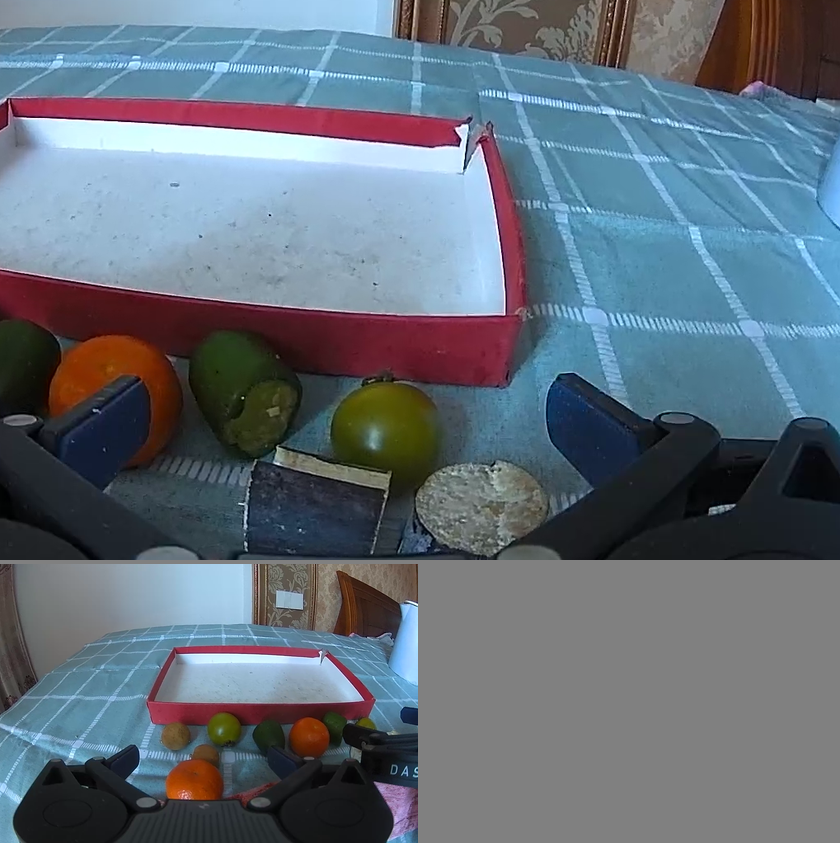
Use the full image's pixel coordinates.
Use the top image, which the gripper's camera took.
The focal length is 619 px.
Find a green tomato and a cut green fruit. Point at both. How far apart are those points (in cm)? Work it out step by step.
Green tomato: at (385, 423), depth: about 17.5 cm
Cut green fruit: at (245, 390), depth: about 18.0 cm
Difference in the image plane: about 4.3 cm
Depth difference = 18.0 - 17.5 = 0.5 cm
Distance = sqrt(difference in the image plane^2 + depth difference^2) = sqrt(4.3^2 + 0.5^2) = 4.3 cm
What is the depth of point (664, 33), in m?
1.011
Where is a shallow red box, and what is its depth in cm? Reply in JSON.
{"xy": [191, 320], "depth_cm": 21.1}
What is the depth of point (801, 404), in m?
0.215
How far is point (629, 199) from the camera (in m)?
0.376
